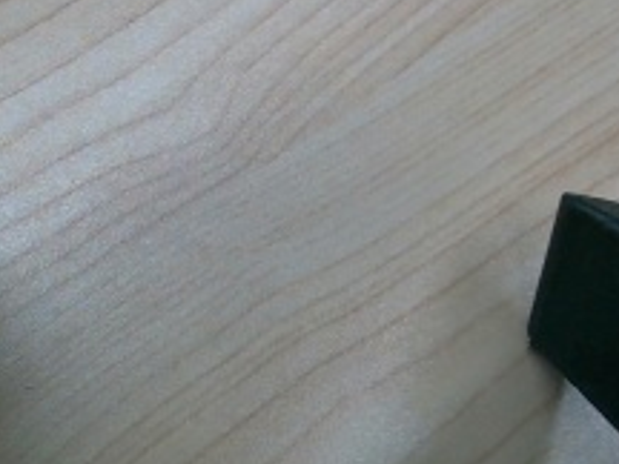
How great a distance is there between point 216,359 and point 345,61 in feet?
0.201

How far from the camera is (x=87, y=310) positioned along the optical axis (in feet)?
0.305

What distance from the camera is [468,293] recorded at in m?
0.106

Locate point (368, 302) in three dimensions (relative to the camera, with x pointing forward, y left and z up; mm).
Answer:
(103, -9, -11)

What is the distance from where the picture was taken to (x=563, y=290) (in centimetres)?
8.8

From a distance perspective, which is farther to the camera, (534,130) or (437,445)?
(534,130)

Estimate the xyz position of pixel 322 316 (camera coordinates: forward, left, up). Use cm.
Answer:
(10.0, -0.2, -1.3)

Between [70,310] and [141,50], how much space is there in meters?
0.051

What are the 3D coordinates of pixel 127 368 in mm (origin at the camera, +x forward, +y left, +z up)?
(91, 28, -21)

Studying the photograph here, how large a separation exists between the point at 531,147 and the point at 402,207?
0.090 ft

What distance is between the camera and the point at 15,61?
0.352 feet

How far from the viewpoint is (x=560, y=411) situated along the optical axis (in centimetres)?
10.2

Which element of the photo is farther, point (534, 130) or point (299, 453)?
point (534, 130)

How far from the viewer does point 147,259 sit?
0.098 meters

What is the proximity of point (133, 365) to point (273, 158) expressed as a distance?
0.043 m

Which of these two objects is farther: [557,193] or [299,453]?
[557,193]

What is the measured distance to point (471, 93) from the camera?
0.401 ft

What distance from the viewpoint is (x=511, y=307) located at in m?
0.107

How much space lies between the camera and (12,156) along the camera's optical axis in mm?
100

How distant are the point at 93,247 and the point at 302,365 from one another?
3.8cm

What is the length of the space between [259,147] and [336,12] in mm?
34
